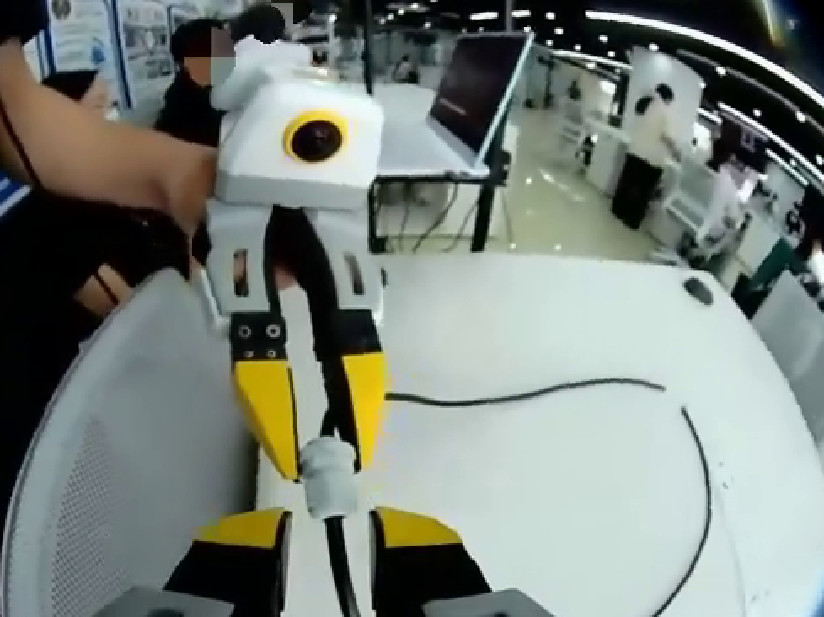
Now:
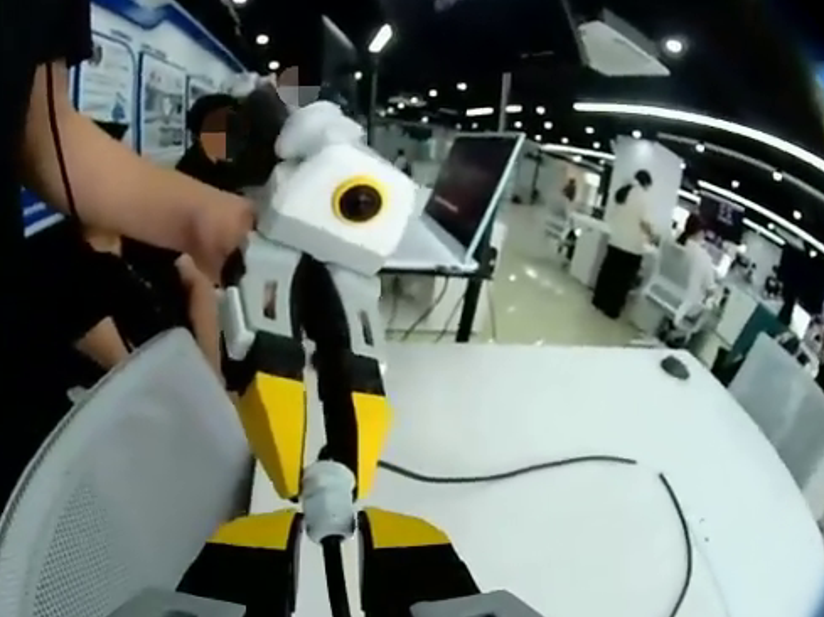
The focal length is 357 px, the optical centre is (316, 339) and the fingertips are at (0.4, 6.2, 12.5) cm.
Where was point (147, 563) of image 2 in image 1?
[160, 512]
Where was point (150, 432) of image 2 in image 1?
[151, 375]
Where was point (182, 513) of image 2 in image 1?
[192, 453]
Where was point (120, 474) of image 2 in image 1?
[126, 422]
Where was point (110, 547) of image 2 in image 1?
[123, 497]
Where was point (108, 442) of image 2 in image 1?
[110, 394]
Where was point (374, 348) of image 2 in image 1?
[365, 295]
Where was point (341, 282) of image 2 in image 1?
[321, 226]
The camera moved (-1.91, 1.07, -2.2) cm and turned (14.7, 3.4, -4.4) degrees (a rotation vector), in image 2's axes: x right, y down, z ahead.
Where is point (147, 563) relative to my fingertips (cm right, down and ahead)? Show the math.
Match in image 1: (160, 512)
Lens distortion: too large to triangulate
Estimated depth ≈ 22.4 cm
Right of the camera ≈ -13.7 cm
Down from the camera ≈ 18.2 cm
From the fingertips = (right, down, depth) - fingertips = (-13.7, 18.2, 22.4) - (0.4, 6.2, 12.5) = (-14.1, 12.0, 9.9) cm
Would the fingertips close on that exact spot? no
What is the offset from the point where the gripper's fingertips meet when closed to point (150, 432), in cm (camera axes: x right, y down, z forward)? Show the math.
Match in image 1: (151, 375)
Lens distortion: large, but it has little effect on this depth
Corrected for the turn = (151, 375) rotated by (-14.7, -3.4, 4.4) degrees = (108, 460)
Parallax in x = 108 - 150 = -42 px
Pixels from centre = 108 - 316 = -208 px
Depth = (focal length * move right - pixels from centre * move ahead) / parallax = (357 * (-1.91) - (-208) * (-2.2)) / (-42) = (-681.87 - 457.6) / (-42) = -1139.47 / (-42) = 27.1 cm
Right of the camera ≈ -14.0 cm
Down from the camera ≈ 7.9 cm
From the fingertips = (right, down, depth) - fingertips = (-14.0, 7.9, 27.1) - (0.4, 6.2, 12.5) = (-14.4, 1.7, 14.6) cm
Would the fingertips close on that exact spot? no
